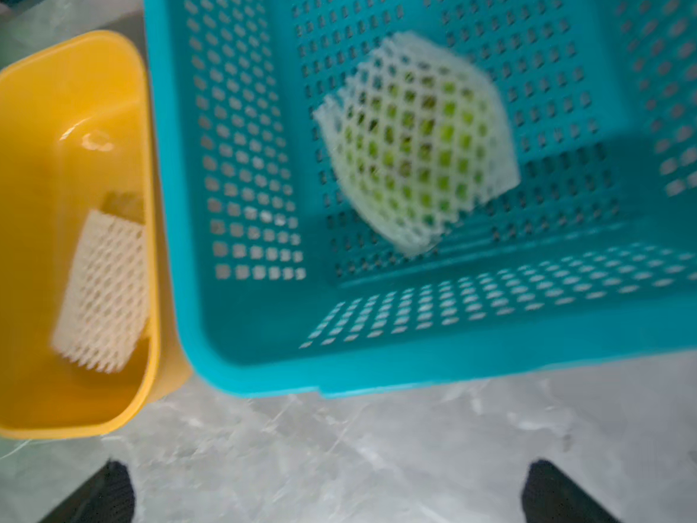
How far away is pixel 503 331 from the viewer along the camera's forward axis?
0.14 metres

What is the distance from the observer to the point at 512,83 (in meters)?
0.25

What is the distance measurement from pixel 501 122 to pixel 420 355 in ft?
0.34

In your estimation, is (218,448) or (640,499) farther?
(218,448)

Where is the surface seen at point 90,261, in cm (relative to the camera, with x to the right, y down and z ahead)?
(-19.1, 0.0, 28.0)

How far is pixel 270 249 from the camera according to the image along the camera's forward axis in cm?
22.5

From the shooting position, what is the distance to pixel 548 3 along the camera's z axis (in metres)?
0.24

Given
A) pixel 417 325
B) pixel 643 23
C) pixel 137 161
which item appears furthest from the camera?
pixel 137 161

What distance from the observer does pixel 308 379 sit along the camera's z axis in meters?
0.16

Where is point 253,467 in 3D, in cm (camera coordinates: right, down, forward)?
(-6.5, 13.1, 27.0)

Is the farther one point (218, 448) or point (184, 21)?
point (218, 448)

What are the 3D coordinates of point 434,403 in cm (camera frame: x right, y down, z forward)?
(5.1, 8.0, 24.6)

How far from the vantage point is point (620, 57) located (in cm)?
23.2

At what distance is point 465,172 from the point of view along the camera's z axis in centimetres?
17.8

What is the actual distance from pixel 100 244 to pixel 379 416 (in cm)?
22.7

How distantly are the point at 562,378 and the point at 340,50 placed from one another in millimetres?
235

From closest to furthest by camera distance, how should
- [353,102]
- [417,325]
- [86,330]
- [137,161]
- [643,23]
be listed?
[417,325] → [353,102] → [643,23] → [86,330] → [137,161]

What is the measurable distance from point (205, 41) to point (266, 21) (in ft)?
0.26

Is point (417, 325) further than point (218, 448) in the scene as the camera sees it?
No

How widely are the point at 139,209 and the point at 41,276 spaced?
0.10m

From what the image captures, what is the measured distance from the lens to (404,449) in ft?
0.81

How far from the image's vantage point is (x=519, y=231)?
23.9cm

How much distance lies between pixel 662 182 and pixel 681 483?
0.14 meters
